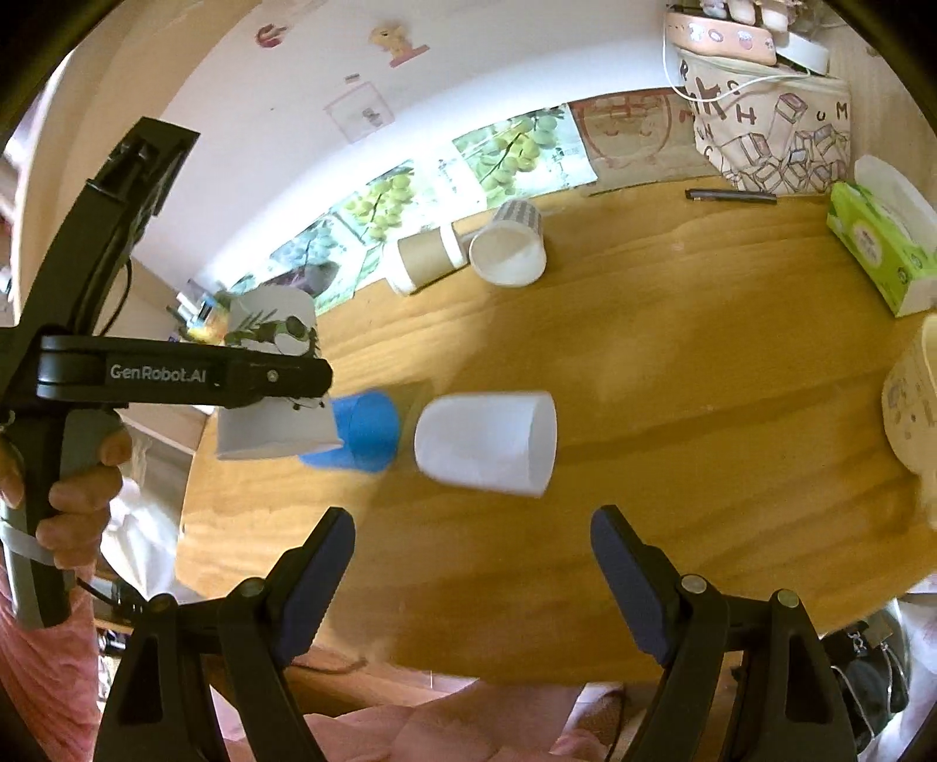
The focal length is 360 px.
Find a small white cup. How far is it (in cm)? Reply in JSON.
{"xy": [496, 443], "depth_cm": 21.8}
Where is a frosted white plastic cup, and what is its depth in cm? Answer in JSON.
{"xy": [505, 252], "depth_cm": 31.4}
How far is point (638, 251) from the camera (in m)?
0.294
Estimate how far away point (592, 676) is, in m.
0.176
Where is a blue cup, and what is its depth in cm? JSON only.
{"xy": [369, 421], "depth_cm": 29.5}
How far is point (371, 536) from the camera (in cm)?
29.4
